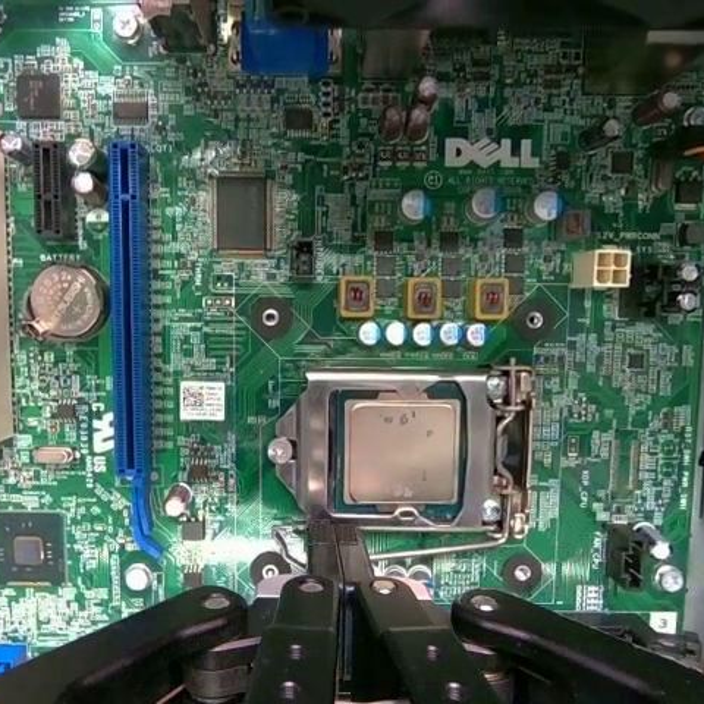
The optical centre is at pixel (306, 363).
Operator: Where is the cpu located with respect to the camera? Answer as x, y, z in cm, with axes x right, y down, z forward.
Robot: 2.8, 2.6, 16.4
Operator: Where would the metal bracket be in the camera's coordinate system (x right, y down, z forward)? Give x, y, z in cm.
Robot: 5.8, 2.5, 16.7
